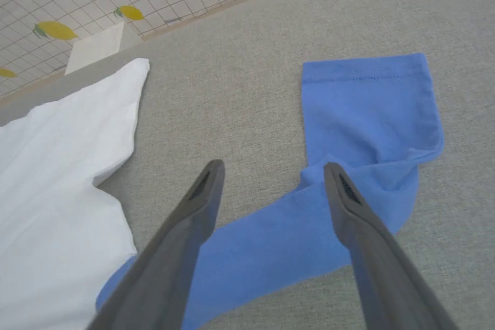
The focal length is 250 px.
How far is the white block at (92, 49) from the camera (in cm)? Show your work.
Actual size ≈ 24.2 cm
Edge pixels: (69, 59), (134, 31)
Size in the image = √((134 - 69)² + (59 - 31)²) = 71 px
Depth = focal length · actual size / size in the image = 250 · 24.2 / 71 = 85.2 cm
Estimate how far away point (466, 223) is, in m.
0.16
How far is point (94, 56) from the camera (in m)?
0.79
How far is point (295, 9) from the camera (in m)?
0.29
